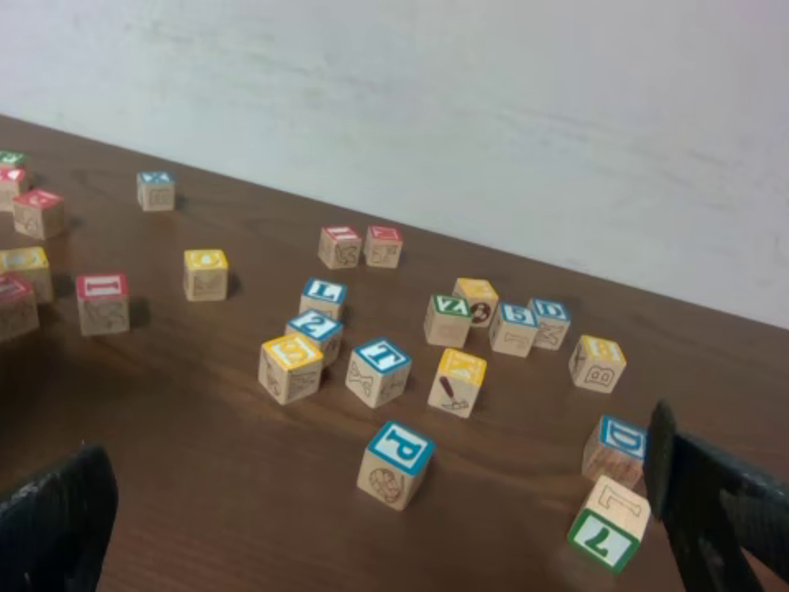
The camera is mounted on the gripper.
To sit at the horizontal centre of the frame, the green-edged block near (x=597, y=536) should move left.
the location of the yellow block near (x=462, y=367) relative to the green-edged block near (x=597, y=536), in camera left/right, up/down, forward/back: 6.0 cm to the left, 8.1 cm up and 7.6 cm forward
